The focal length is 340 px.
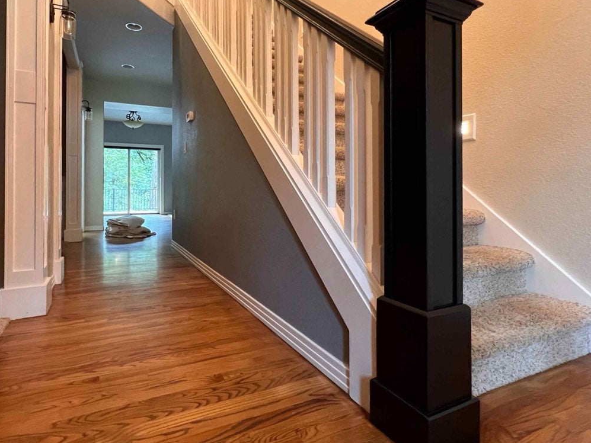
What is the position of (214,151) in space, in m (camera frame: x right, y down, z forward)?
(-0.52, -0.45, 2.11)

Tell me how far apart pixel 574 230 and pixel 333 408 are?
3.99 feet

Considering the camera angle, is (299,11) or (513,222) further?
(513,222)

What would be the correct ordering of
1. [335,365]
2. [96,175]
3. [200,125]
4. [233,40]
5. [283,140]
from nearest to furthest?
[335,365], [283,140], [233,40], [200,125], [96,175]

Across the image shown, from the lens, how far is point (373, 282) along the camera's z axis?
1065 mm

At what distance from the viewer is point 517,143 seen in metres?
1.65

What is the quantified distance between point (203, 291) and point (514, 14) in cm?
216

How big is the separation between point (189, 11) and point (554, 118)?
2.58 metres

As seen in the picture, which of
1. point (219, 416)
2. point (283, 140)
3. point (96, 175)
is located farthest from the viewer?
point (96, 175)

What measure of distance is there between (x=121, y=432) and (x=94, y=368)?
388 mm

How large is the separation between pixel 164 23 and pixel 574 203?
3.39m

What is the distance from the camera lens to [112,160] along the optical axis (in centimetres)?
815

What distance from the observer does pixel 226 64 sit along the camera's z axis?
1944mm

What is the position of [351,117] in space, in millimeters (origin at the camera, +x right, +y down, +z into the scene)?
(176, -345, 1114)

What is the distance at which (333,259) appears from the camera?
1162 millimetres

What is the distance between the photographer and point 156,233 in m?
4.76

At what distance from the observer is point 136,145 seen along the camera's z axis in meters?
8.03

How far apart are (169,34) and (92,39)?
915 mm

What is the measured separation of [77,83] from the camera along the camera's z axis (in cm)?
364

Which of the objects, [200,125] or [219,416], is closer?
[219,416]

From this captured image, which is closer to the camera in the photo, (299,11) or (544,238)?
(299,11)

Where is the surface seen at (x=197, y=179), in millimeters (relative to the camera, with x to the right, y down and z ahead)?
(-743, -319, 2468)

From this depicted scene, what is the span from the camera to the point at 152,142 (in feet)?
27.0
